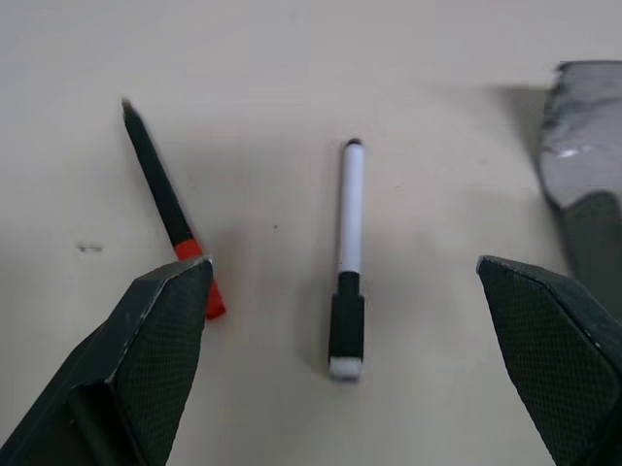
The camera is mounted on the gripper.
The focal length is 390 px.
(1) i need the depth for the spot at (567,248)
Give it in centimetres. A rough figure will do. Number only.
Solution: 16
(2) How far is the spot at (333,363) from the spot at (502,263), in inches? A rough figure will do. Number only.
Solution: 3
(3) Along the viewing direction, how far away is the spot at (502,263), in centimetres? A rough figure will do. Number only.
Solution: 9
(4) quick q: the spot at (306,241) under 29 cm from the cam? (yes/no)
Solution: Yes
